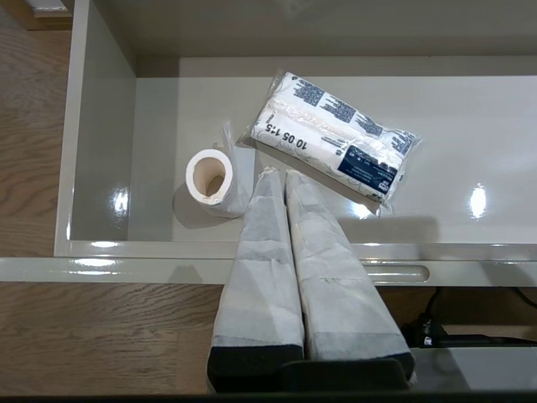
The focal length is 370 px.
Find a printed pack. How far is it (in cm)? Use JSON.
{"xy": [334, 141], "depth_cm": 45.7}
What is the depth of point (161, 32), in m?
0.47
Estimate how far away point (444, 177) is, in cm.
50.1
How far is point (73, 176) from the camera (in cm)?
35.2
